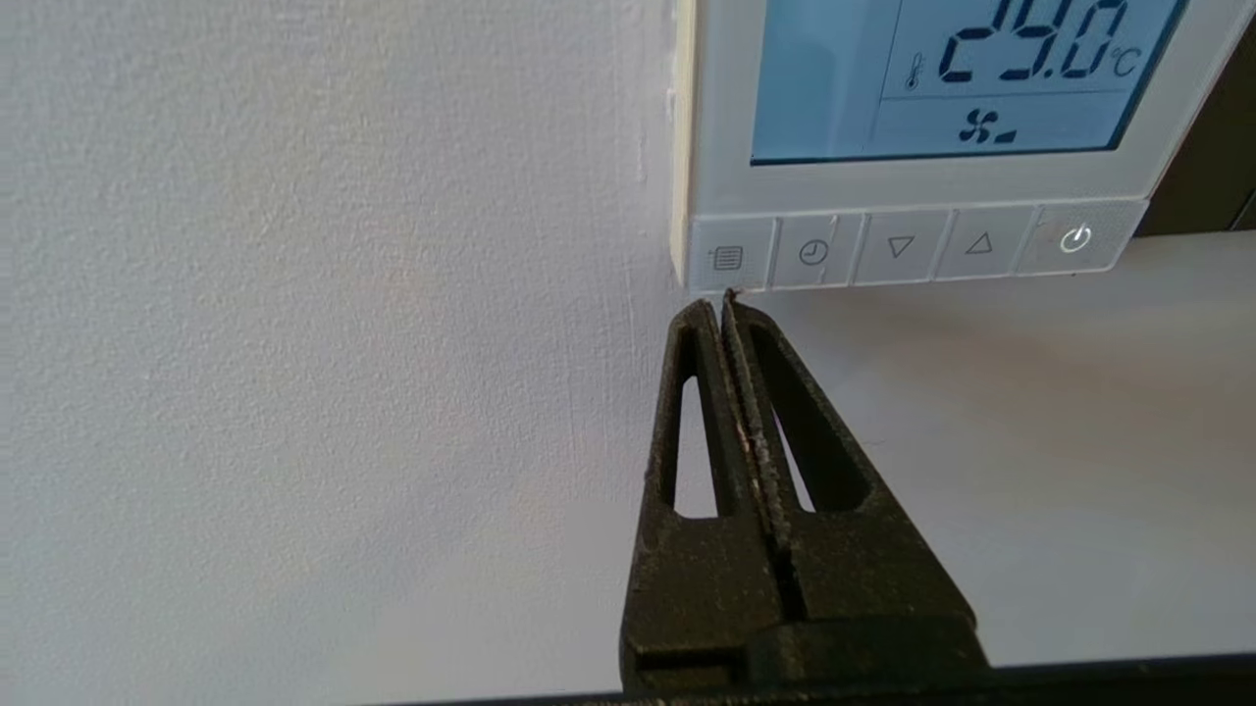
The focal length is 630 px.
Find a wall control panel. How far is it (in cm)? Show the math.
Pixel: (923, 185)
Edges: (674, 148), (1178, 148)
Apparent span = 1178 − 674 = 504 px
Physical span ≈ 8.8 cm
Distance from the camera = focal length × physical span / apparent span = 630 × 8.8 / 504 = 11.0 cm
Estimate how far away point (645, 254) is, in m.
0.132
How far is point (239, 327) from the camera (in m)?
0.132
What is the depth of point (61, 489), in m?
0.151
